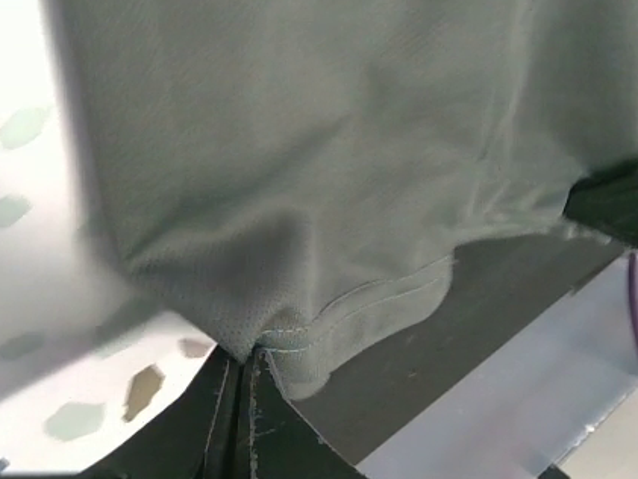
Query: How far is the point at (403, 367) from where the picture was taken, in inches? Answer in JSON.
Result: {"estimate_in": 10.8}
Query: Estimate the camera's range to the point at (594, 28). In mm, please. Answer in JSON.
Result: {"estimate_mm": 212}
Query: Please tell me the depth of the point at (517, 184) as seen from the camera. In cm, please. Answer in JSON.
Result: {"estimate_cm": 23.9}
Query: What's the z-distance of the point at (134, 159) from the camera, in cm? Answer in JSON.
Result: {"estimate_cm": 12.5}
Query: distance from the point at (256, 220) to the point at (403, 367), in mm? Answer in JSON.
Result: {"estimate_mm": 148}
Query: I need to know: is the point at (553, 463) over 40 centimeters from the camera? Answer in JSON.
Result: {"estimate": true}
